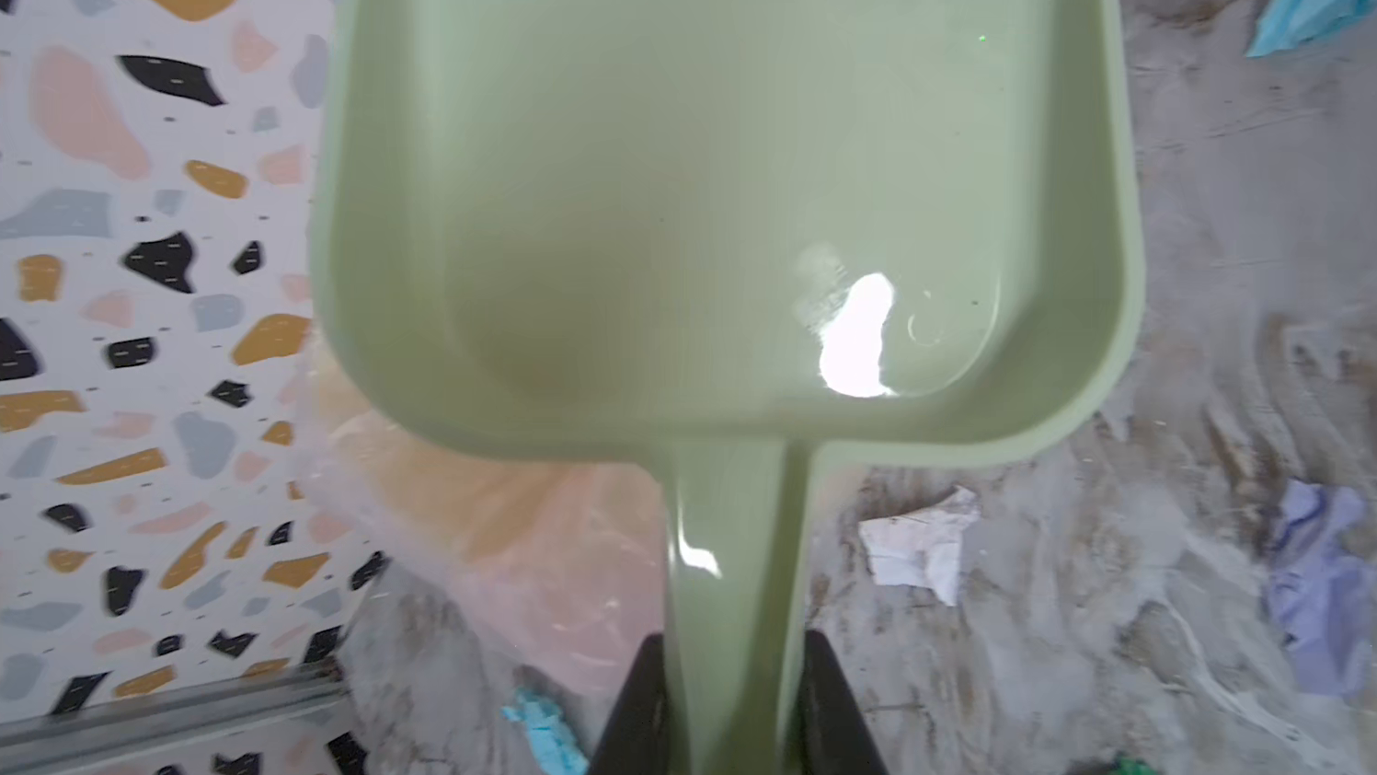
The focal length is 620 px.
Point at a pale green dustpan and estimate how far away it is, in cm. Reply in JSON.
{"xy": [717, 122], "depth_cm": 11.7}
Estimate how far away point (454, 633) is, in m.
0.577
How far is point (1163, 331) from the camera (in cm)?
34.1
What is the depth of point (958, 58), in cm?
11.8
